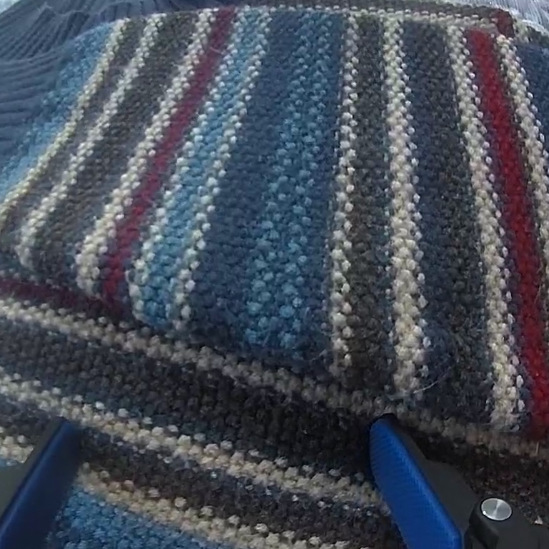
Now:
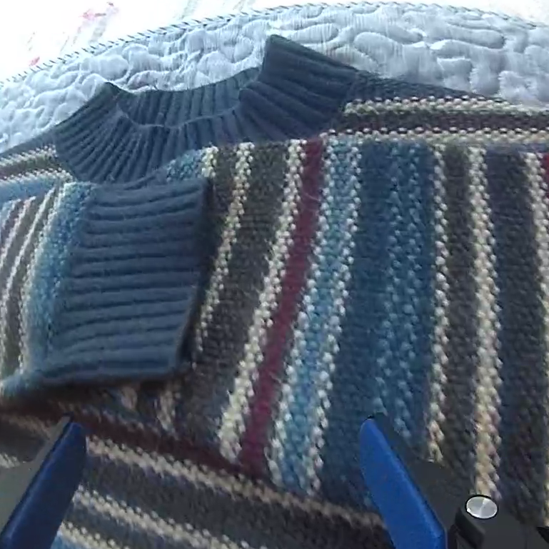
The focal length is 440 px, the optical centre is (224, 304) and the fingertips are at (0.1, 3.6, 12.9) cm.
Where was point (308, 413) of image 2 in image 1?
[182, 235]
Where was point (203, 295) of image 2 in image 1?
[85, 133]
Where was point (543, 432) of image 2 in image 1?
[479, 278]
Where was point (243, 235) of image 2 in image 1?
[138, 82]
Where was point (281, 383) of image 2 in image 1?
[156, 206]
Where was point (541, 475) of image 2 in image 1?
[481, 329]
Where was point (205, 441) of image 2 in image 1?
[62, 269]
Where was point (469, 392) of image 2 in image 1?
[381, 222]
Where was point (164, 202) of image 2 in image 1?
[65, 60]
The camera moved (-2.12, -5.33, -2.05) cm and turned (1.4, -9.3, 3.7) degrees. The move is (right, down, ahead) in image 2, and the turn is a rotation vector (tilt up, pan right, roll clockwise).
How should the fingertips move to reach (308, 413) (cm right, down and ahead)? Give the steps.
In image 1: (182, 235)
Lens distortion: small
Corrected for the turn = (182, 235) rotated by (-1.4, 9.3, -3.7) degrees = (250, 247)
Shift in y = 247 - 413 = -166 px
Pixels from centre = 247 - 304 = -57 px
Depth = (focal length * move down - pixels from centre * move ahead) / shift = (440 * (-5.33) - (-57) * (-2.05)) / (-166) = (-2345.2 - 116.85) / (-166) = -2462.05 / (-166) = 14.8 cm
Right of the camera = (x - centre x) * depth / focal length = (308 - 224) * 14.8 / 440 = 2.8 cm
Down from the camera = (y - centre y) * depth / focal length = (413 - 304) * 14.8 / 440 = 3.7 cm
From the fingertips = (right, down, depth) - fingertips = (2.8, 3.7, 14.8) - (0.1, 3.6, 12.9) = (2.7, 0.1, 1.9) cm
Between the fingers? no
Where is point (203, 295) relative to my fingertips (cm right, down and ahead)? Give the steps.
In image 1: (85, 133)
Lens distortion: too large to triangulate
Estimated depth ~ 17.9 cm
Right of the camera = (x - centre x) * depth / focal length = (203 - 224) * 17.9 / 440 = -0.9 cm
Down from the camera = (y - centre y) * depth / focal length = (295 - 304) * 17.9 / 440 = -0.4 cm
From the fingertips = (right, down, depth) - fingertips = (-0.9, -0.4, 17.9) - (0.1, 3.6, 12.9) = (-1.0, -4.0, 5.0) cm
Between the fingers? no
